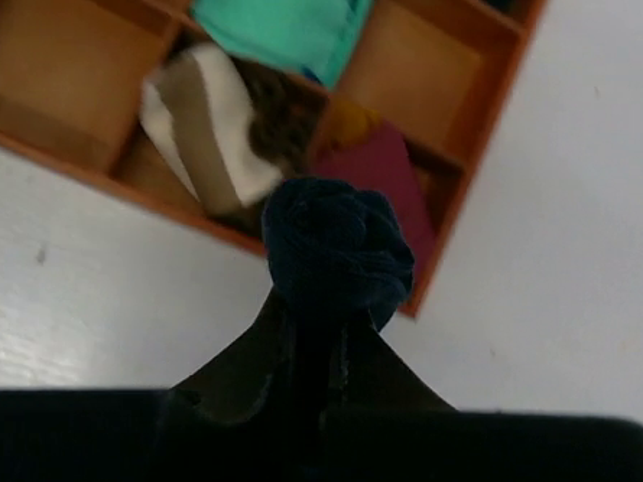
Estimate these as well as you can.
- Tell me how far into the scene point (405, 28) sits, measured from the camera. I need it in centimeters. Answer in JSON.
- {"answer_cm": 33.9}
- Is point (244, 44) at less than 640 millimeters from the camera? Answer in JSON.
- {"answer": true}
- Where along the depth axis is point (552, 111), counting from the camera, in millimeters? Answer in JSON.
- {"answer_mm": 373}
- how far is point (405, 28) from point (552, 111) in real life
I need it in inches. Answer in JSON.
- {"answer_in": 4.7}
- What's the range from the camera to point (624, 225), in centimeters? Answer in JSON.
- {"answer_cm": 39.3}
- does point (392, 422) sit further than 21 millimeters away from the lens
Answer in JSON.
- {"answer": true}
